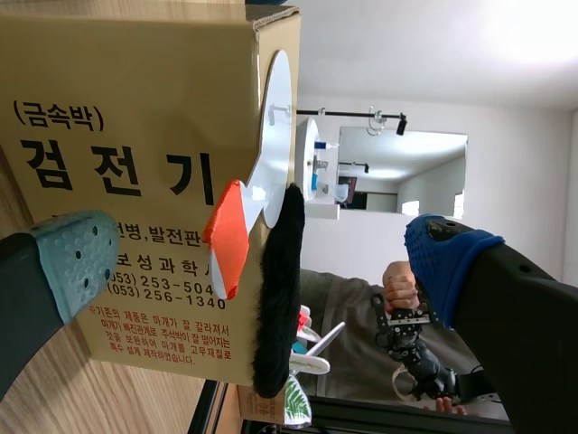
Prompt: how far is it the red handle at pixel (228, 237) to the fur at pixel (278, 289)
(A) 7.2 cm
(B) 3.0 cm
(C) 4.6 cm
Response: (A) 7.2 cm

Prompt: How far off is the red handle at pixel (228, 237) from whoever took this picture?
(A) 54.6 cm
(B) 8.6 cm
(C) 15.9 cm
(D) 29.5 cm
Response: (B) 8.6 cm

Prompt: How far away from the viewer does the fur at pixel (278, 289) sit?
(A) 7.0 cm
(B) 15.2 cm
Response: (B) 15.2 cm

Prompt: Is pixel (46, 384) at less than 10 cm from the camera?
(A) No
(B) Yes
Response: (A) No

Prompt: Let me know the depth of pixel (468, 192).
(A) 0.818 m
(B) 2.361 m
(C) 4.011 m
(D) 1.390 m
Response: (B) 2.361 m

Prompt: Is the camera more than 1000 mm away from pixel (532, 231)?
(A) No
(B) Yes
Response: (B) Yes

